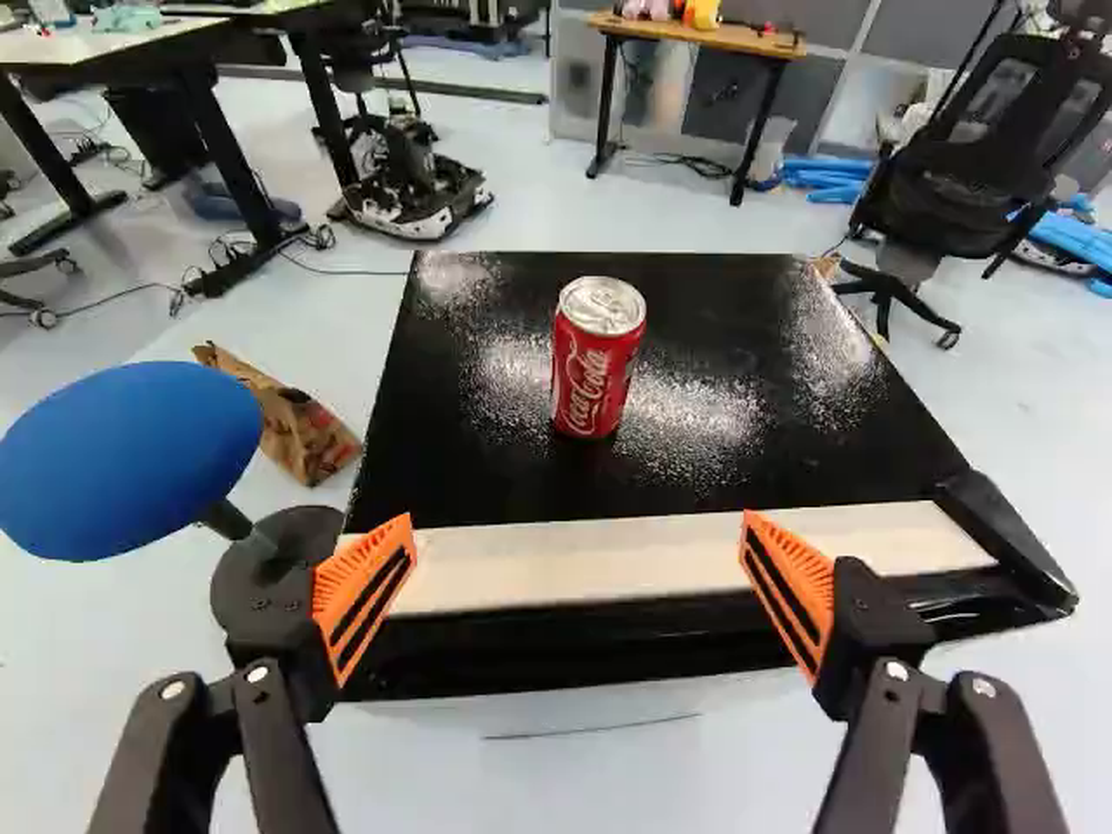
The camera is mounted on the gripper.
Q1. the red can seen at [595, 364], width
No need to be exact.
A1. 5 centimetres

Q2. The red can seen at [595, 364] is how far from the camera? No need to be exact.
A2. 26 centimetres

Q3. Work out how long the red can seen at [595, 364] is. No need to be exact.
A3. 11 centimetres

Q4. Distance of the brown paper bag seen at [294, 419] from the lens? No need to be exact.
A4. 98 centimetres

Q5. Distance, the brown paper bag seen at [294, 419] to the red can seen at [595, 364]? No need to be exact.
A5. 98 centimetres

